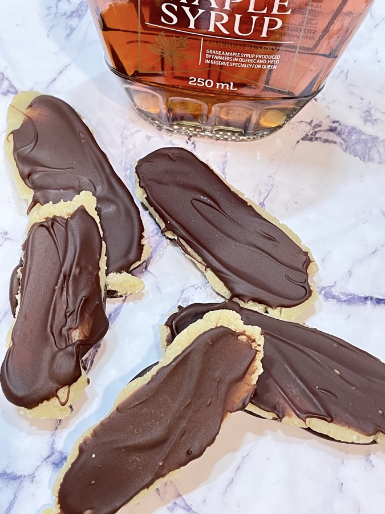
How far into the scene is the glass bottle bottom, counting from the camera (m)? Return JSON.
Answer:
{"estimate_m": 0.273}
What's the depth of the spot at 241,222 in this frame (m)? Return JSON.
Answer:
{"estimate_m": 0.263}
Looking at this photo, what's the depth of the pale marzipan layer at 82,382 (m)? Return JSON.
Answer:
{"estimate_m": 0.239}
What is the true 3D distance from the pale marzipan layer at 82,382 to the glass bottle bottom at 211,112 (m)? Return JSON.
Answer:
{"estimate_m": 0.103}
